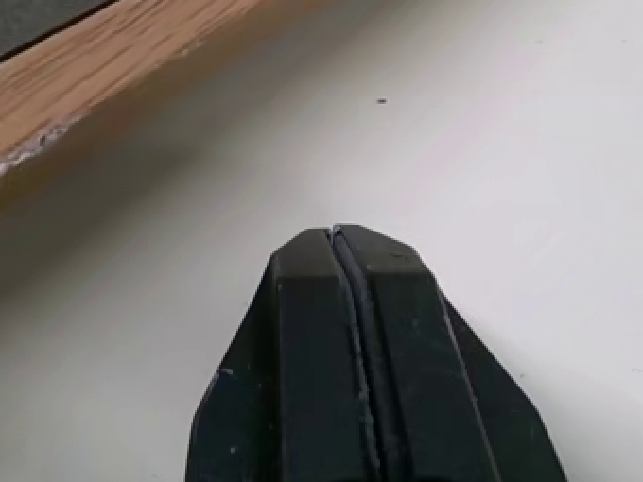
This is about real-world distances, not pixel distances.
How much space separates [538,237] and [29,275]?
77mm

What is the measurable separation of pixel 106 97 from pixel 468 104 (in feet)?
0.229

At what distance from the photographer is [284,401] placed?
0.064 meters

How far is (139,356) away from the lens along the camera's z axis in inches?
3.91

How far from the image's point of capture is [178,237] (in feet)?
0.357

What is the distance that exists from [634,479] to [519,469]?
0.154 ft

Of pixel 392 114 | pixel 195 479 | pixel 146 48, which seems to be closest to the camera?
pixel 195 479

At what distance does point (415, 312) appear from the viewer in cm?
7.3

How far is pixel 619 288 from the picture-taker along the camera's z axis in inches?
4.58

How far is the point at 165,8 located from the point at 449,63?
0.061 meters

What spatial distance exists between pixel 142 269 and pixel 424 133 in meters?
0.053

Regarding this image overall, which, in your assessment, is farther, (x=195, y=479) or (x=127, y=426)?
(x=127, y=426)

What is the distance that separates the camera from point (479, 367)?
72 millimetres

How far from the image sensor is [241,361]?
0.239 ft

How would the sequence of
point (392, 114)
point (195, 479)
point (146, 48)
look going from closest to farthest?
point (195, 479), point (146, 48), point (392, 114)

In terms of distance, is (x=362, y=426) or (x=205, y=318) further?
(x=205, y=318)

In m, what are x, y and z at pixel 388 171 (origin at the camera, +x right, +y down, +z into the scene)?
(0.011, -0.011, 0.121)

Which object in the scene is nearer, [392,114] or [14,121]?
[14,121]

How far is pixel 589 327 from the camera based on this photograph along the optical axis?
0.369 feet

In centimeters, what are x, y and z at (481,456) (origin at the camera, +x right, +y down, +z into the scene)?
(1.3, 1.7, 6.2)

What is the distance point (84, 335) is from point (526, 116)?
82 millimetres

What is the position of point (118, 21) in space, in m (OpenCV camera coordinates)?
(-0.025, -0.027, 0.087)

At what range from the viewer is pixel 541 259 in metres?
0.117
